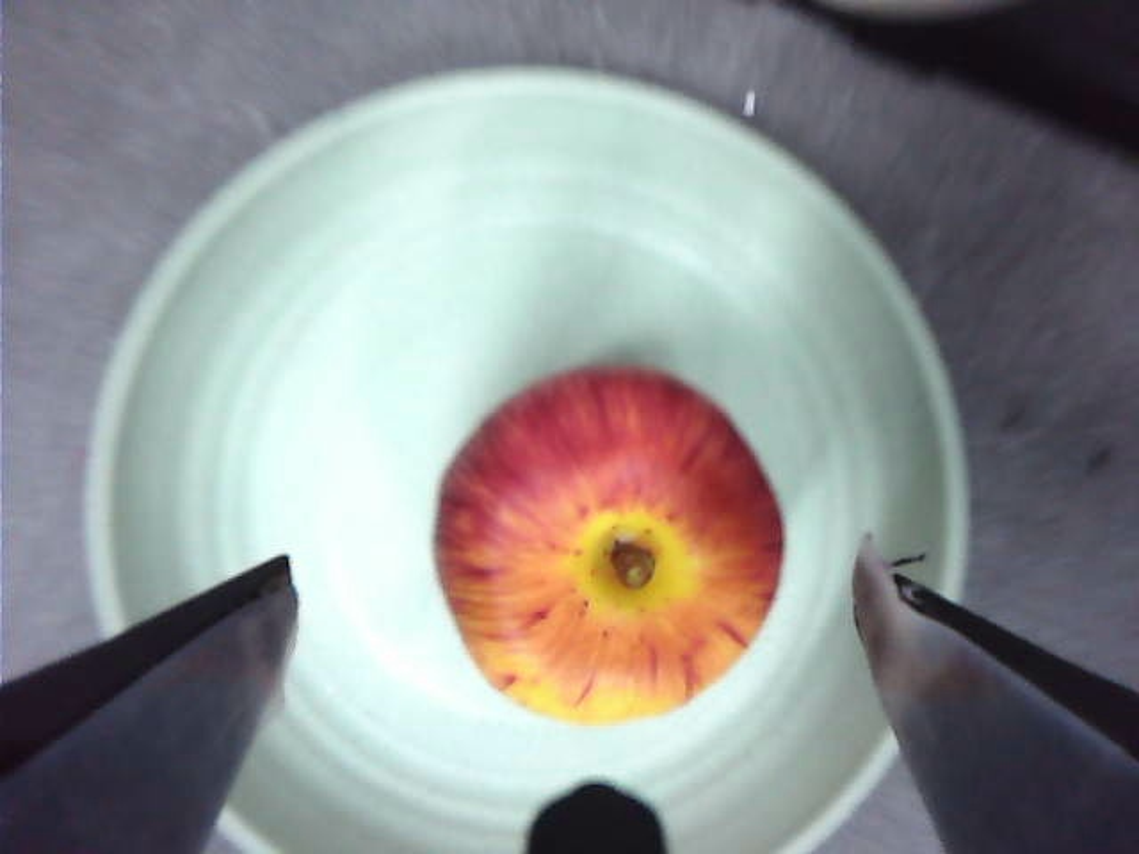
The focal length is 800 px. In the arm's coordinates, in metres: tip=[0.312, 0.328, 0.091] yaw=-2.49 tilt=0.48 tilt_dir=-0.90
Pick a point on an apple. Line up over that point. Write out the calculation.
Apple: at (613, 543)
Spot straight below the gripper: (583, 575)
Offset right in the image ~ 0.006 m
Offset up in the image ~ 0.006 m
Image right, in the arm's axes = (cos(yaw), sin(yaw)) = (cos(-2.49), sin(-2.49)) = (-0.795, -0.606)
Image up, in the arm's axes = (-sin(yaw), cos(yaw)) = (0.606, -0.795)
Move = offset right * image right + offset up * image up = 0.006 * (-0.795, -0.606) + 0.006 * (0.606, -0.795) = (-0.001, -0.008) m
Goal = tip + move = (0.312, 0.328) + (-0.001, -0.008) = (0.311, 0.320) m
Length of the move = sqrt((-0.001)**2 + (-0.008)**2) = 0.008 m
Lined up before moving (within 0.02 m)? 0.008 < 0.02, so yes
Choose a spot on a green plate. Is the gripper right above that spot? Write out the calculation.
Green plate: at (356, 321)
Spot straight below the gripper: (583, 575)
Offset right in the image ~ -0.060 m
Offset up in the image ~ 0.060 m
Image right, in the arm's axes = (cos(yaw), sin(yaw)) = (cos(-2.49), sin(-2.49)) = (-0.795, -0.606)
Image up, in the arm's axes = (-sin(yaw), cos(yaw)) = (0.606, -0.795)
Move = offset right * image right + offset up * image up = -0.060 * (-0.795, -0.606) + 0.060 * (0.606, -0.795) = (0.084, -0.011) m
Goal = tip + move = (0.312, 0.328) + (0.084, -0.011) = (0.396, 0.317) m
Length of the move = sqrt(0.084**2 + (-0.011)**2) = 0.085 m
Lined up (within 0.02 m)? 0.085 >= 0.02, so no
